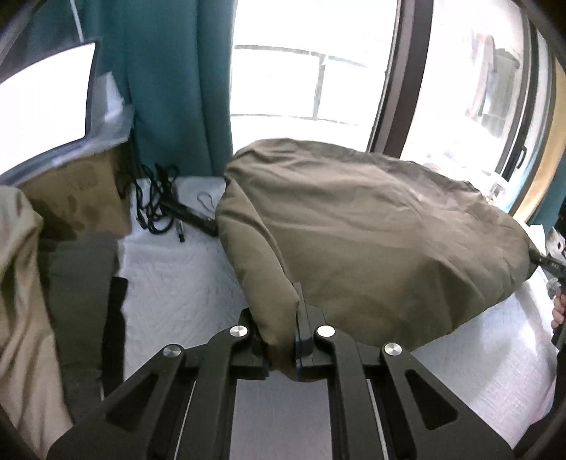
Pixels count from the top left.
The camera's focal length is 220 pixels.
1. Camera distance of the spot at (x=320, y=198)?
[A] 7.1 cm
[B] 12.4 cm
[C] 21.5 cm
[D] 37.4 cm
[C] 21.5 cm
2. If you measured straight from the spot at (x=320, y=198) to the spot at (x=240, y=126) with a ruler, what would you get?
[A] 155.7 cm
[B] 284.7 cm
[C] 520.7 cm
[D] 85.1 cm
[A] 155.7 cm
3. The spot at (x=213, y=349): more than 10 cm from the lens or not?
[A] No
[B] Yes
[A] No
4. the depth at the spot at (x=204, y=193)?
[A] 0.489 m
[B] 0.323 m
[B] 0.323 m
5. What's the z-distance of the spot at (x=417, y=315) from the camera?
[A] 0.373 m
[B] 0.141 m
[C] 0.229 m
[B] 0.141 m
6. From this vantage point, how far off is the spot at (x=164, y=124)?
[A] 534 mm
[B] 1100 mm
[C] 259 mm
[C] 259 mm
